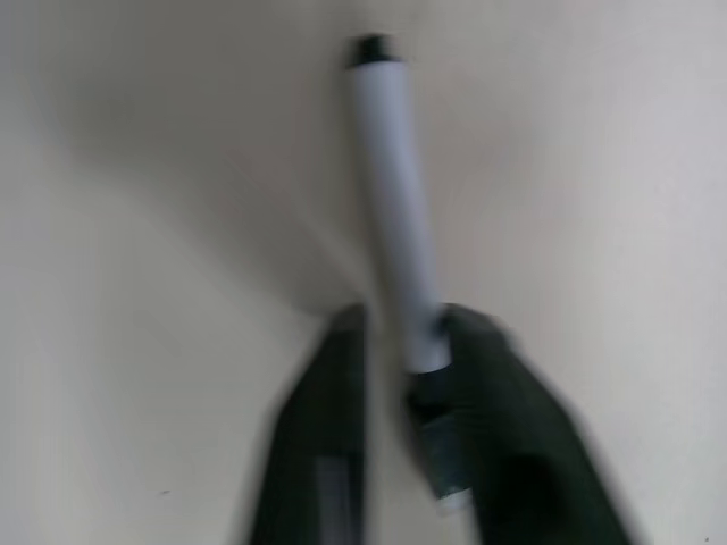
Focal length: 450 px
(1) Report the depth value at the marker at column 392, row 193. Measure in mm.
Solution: About 91 mm.
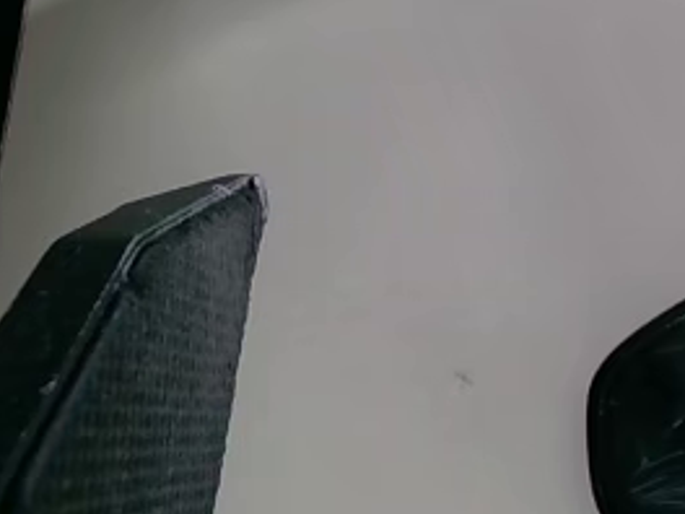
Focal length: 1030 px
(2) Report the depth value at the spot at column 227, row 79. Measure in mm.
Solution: About 350 mm.
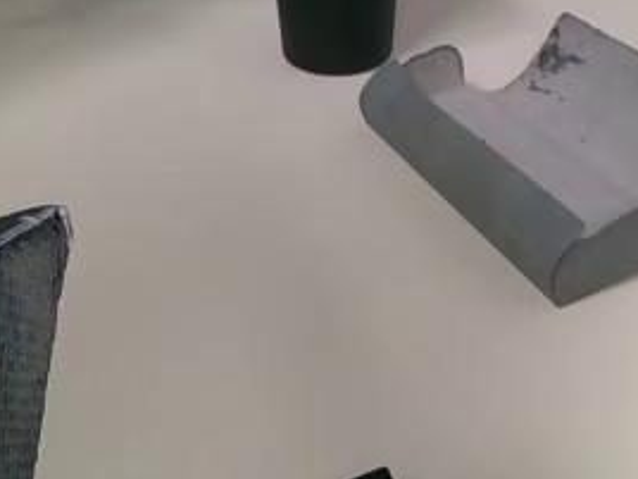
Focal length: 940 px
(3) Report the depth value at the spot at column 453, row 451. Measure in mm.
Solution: About 283 mm.
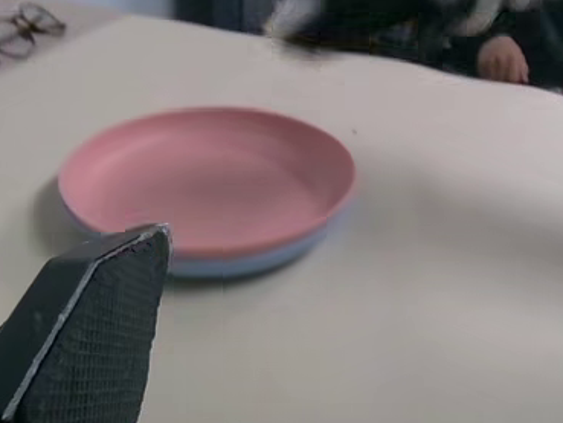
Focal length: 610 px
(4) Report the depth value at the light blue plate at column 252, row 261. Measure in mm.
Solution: About 333 mm.
